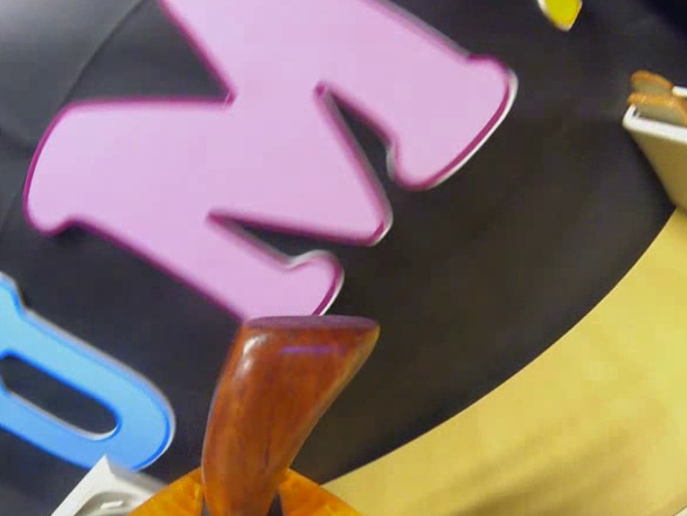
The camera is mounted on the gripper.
Input: How far from the camera would you say point (129, 446) is? No need to be exact. Tell me briefly.
Output: Point (129, 446) lies at roughly 14 inches from the camera.
Input: Work out how far point (35, 109) is from point (415, 145). No need to be exact. Tell me briefly.
Output: Point (35, 109) and point (415, 145) are 12 inches apart.
Input: How far off is point (35, 109) from whoever took this picture? No need to be exact. Tell me briefly.
Output: The estimated depth of point (35, 109) from the camera is 8 inches.
Input: Point (474, 164) is how far from the camera? No need to be exact. Tell me briefly.
Output: Seen from the camera, point (474, 164) lies at a depth of 12 inches.
